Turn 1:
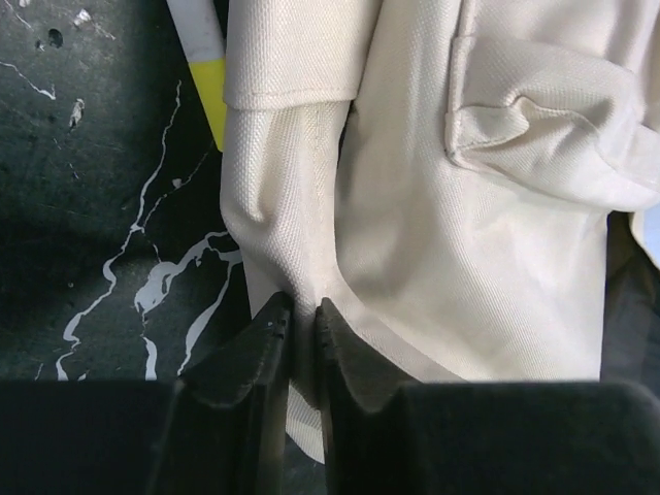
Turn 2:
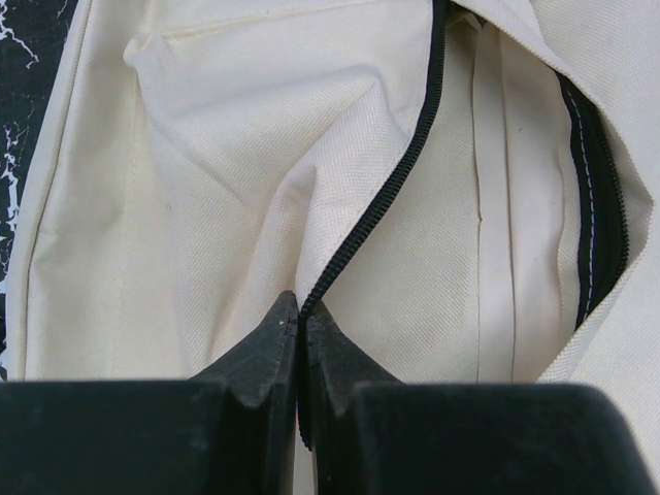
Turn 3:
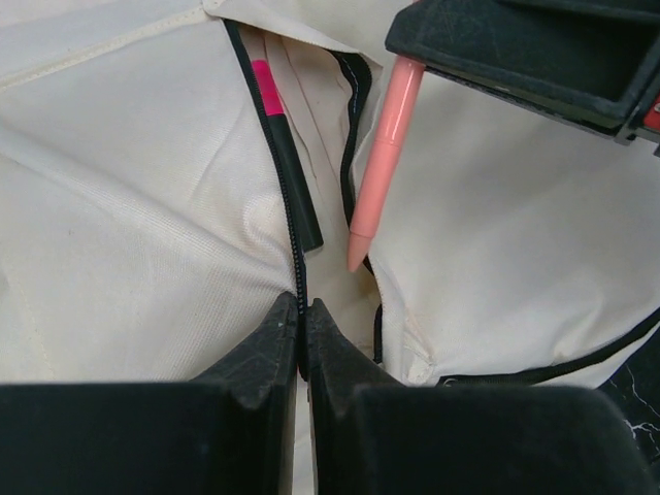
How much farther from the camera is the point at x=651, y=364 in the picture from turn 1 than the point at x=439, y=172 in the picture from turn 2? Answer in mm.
99

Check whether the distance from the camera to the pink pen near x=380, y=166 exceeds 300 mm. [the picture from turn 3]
no

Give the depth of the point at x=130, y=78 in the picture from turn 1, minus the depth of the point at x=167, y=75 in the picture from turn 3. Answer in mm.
-87

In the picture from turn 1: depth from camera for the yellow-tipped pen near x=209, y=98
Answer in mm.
138

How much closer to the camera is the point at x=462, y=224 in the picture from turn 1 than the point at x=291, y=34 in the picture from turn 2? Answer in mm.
40

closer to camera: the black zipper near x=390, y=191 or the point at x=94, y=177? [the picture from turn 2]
black zipper near x=390, y=191

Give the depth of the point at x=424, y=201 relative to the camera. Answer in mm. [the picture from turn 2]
193

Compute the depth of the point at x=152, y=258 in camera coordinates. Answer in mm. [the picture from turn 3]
187

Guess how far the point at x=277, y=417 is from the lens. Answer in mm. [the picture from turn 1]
106

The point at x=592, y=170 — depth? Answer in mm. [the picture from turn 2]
178

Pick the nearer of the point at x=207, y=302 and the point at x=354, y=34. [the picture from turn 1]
point at x=354, y=34

